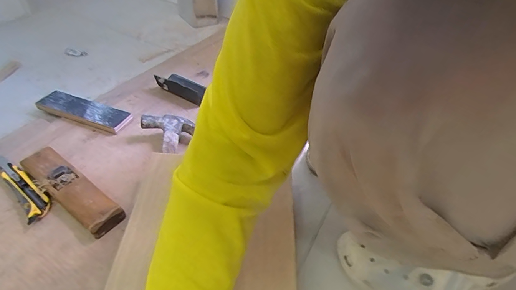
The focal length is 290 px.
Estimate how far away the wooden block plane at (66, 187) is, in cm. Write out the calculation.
Edges: (34, 153), (113, 227)
Physical span ~ 18.5 cm
Span in pixels = sqrt((113 - 34)**2 + (227 - 153)**2) = 108 px
Depth = focal length * physical span / span in pixels = 290 * 18.5 / 108 = 49.7 cm
